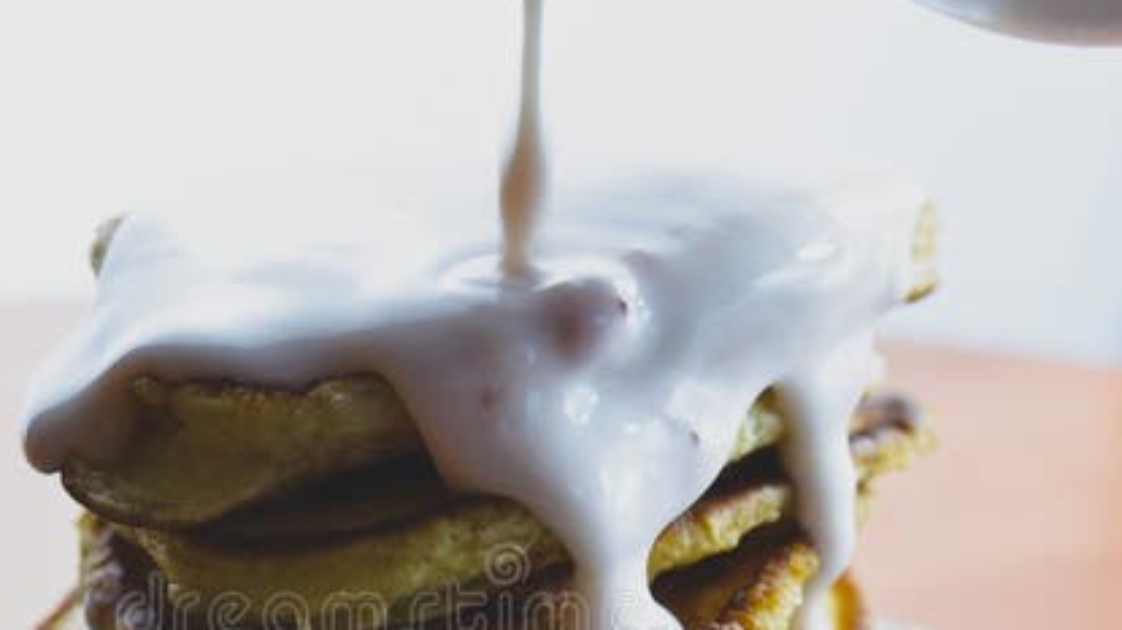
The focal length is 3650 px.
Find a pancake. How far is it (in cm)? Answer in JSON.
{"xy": [290, 433], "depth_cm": 34.5}
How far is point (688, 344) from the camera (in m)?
0.35
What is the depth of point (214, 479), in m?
0.35
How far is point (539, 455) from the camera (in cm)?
34.0
